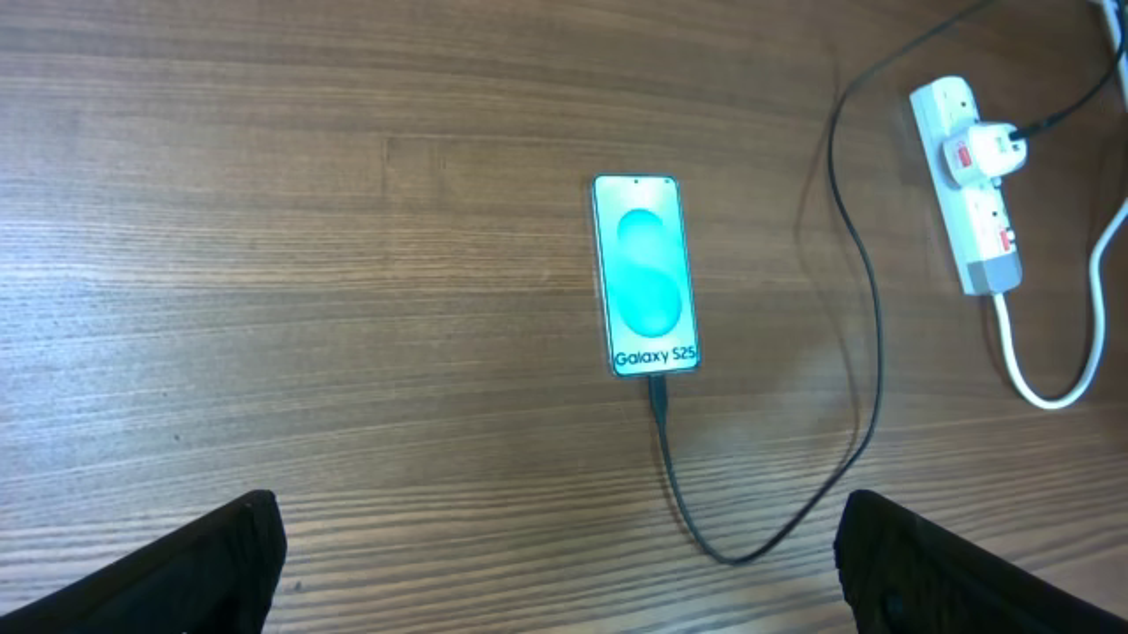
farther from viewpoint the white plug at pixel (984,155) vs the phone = the white plug
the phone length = 14.5 centimetres
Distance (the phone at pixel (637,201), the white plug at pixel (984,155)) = 32.3 centimetres
